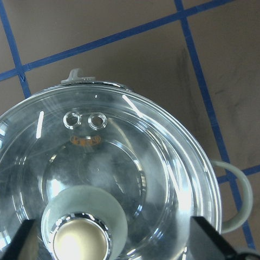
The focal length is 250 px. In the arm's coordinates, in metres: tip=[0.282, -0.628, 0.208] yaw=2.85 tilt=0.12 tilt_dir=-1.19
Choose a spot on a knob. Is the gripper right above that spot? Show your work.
Knob: at (81, 240)
Spot straight below the gripper: (111, 208)
Error right in the picture: about -0.020 m
Error up in the picture: about -0.014 m
Picture right, in the arm's axes = (cos(yaw), sin(yaw)) = (cos(2.85), sin(2.85)) = (-0.958, 0.287)
Picture up, in the arm's axes = (-sin(yaw), cos(yaw)) = (-0.287, -0.958)
Move = error right * picture right + error up * picture up = -0.020 * (-0.958, 0.287) + (-0.014) * (-0.287, -0.958) = (0.023, 0.008) m
Target = tip + move = (0.282, -0.628) + (0.023, 0.008) = (0.305, -0.620) m
Distance to move = sqrt(0.023^2 + 0.008^2) = 0.024 m
Lined up (within 0.02 m)? 0.024 >= 0.02, so no
